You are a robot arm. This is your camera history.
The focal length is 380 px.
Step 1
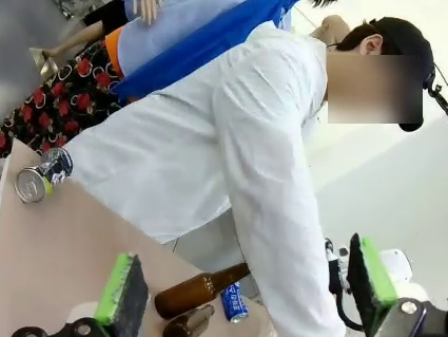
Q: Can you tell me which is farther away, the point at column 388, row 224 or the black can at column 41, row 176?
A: the point at column 388, row 224
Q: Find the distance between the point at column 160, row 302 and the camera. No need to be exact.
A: 678 millimeters
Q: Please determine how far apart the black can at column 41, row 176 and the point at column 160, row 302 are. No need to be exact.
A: 333 millimeters
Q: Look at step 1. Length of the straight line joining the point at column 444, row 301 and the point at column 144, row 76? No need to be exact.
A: 3565 millimeters
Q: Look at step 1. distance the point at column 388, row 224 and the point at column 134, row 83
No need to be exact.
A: 2824 millimeters
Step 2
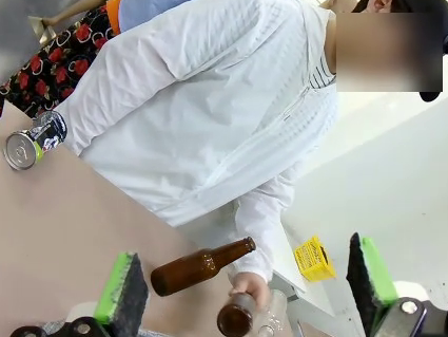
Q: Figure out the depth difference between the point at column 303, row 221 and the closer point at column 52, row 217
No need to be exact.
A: 2567 millimeters
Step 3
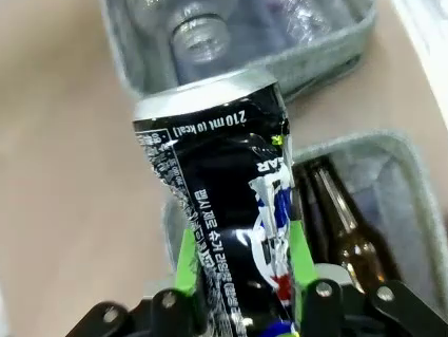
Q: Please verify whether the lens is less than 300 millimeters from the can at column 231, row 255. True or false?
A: true
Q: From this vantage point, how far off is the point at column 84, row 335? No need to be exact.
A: 98 millimeters
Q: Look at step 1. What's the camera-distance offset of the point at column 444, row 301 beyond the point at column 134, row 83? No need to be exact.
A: 2112 millimeters
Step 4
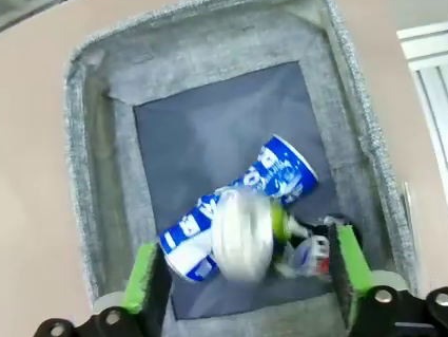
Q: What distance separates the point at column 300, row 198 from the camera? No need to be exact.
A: 290 millimeters
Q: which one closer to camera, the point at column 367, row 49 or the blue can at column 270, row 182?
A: the blue can at column 270, row 182
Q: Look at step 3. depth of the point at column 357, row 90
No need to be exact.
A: 363 millimeters
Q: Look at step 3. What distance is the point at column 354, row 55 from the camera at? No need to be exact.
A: 331 millimeters
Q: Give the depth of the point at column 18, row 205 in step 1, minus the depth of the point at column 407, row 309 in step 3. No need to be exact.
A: 389 millimeters
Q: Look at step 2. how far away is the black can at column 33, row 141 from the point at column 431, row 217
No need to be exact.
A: 3928 millimeters
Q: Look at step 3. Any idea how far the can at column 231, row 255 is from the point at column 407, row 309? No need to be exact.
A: 58 millimeters
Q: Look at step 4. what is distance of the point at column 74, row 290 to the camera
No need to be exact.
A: 352 millimeters
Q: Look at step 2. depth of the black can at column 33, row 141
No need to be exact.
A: 444 millimeters
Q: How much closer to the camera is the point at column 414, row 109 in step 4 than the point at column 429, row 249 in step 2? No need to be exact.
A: 3110 millimeters
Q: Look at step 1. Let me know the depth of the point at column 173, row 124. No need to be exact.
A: 713 millimeters
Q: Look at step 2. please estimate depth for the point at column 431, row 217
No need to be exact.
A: 3525 millimeters
